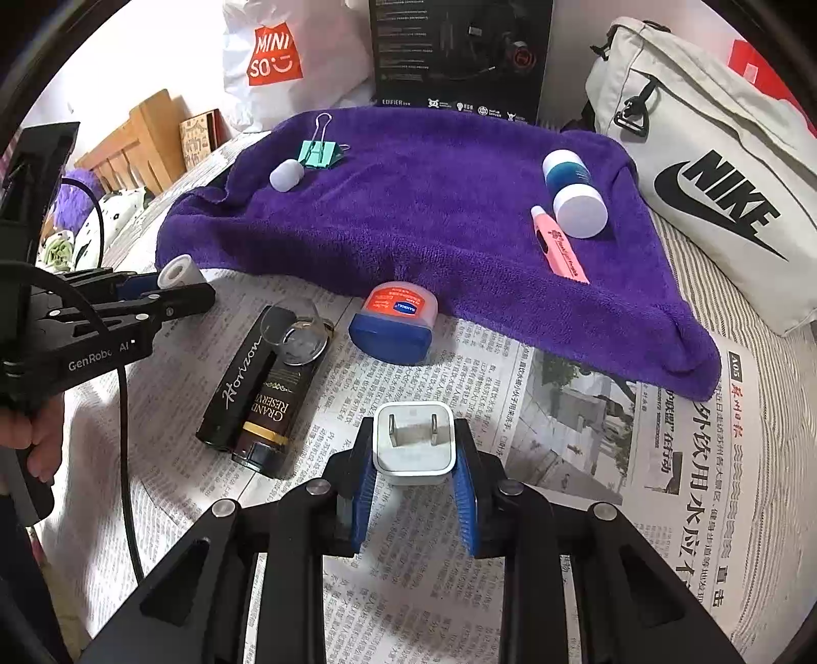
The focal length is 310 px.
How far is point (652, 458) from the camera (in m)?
0.112
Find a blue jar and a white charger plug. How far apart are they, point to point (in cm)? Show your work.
Blue jar: pixel (396, 322), depth ≈ 13.2 cm
White charger plug: pixel (414, 442), depth ≈ 9.9 cm
Difference across the image ≈ 4.2 cm
Depth difference = 13.2 - 9.9 = 3.3 cm
Distance = √(difference across the image² + depth difference²) = √(4.2² + 3.3²) = 5.3 cm
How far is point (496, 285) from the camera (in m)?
0.130
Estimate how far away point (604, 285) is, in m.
0.161
